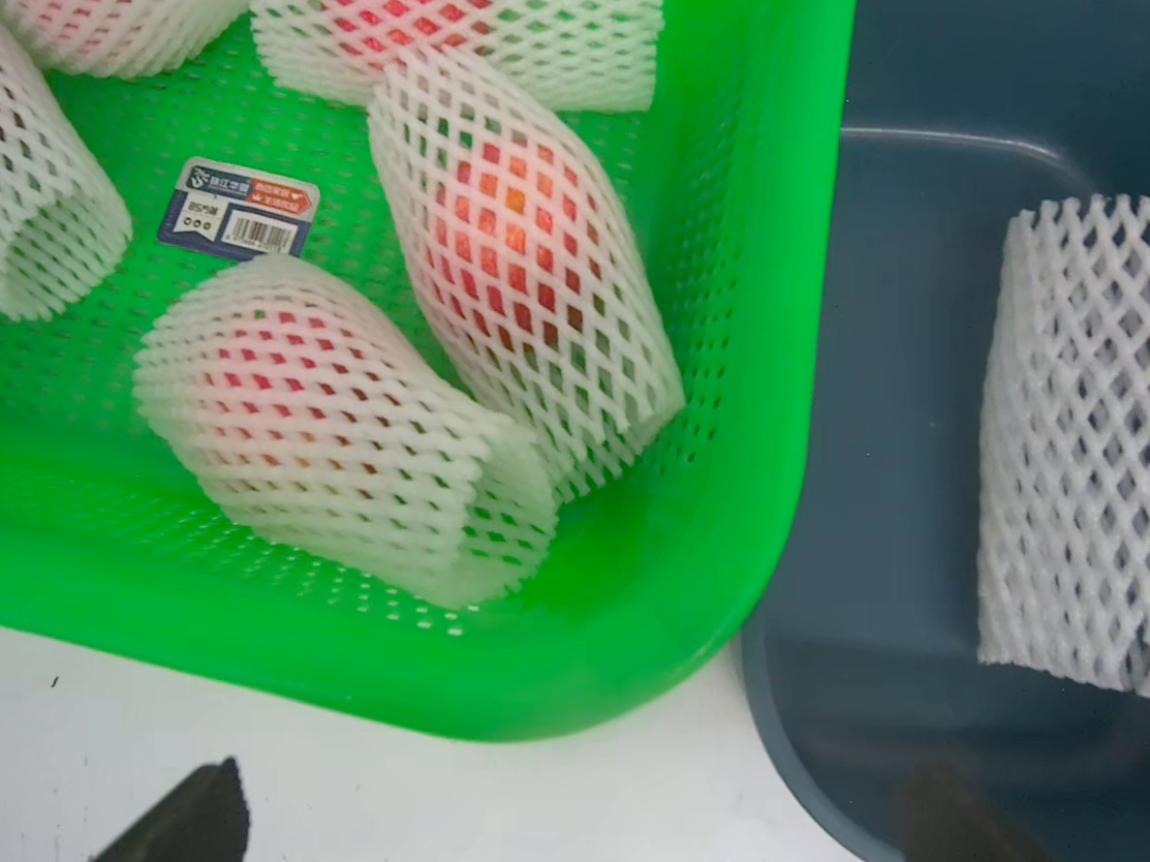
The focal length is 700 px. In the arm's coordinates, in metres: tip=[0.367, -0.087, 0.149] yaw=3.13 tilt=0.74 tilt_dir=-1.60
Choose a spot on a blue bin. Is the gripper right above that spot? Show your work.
Blue bin: pixel (934, 75)
Spot straight below the gripper: (573, 749)
Error right in the picture: about 0.129 m
Error up in the picture: about 0.196 m
Picture right, in the arm's axes = (cos(yaw), sin(yaw)) = (cos(3.13), sin(3.13)) = (-1.000, 0.012)
Picture up, in the arm's axes = (-sin(yaw), cos(yaw)) = (-0.012, -1.000)
Move = error right * picture right + error up * picture up = 0.129 * (-1.000, 0.012) + 0.196 * (-0.012, -1.000) = (-0.131, -0.194) m
Target = tip + move = (0.367, -0.087) + (-0.131, -0.194) = (0.236, -0.281) m
Length of the move = sqrt((-0.131)^2 + (-0.194)^2) = 0.234 m
Lined up (within 0.02 m)? 0.234 >= 0.02, so no
